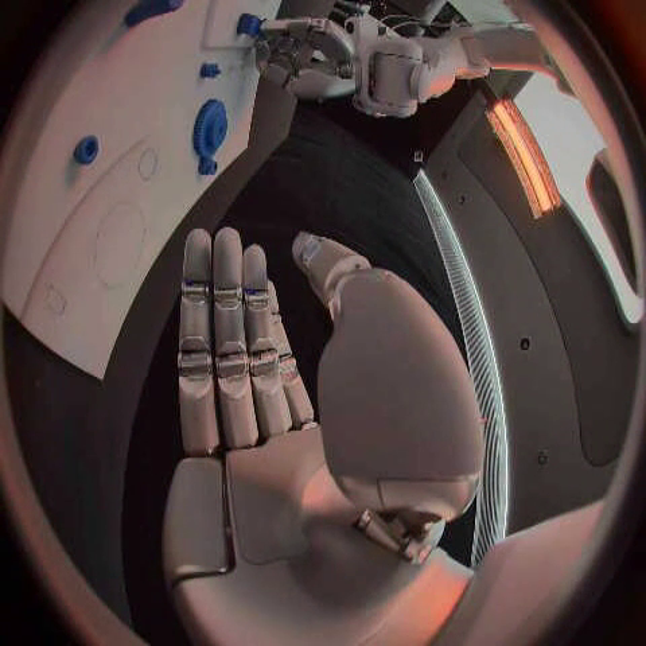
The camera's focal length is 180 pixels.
Prompt: Compute the depth of the spot at pixel (x=167, y=308) in camera coordinates. Measure in cm.
Response: approximately 22.8 cm

Prompt: Estimate the distance from the camera to the spot at pixel (x=440, y=151). Measure in cm.
Response: approximately 181.8 cm

Prompt: Which is further off, the spot at pixel (x=411, y=181) or the spot at pixel (x=325, y=160)?
Response: the spot at pixel (x=411, y=181)

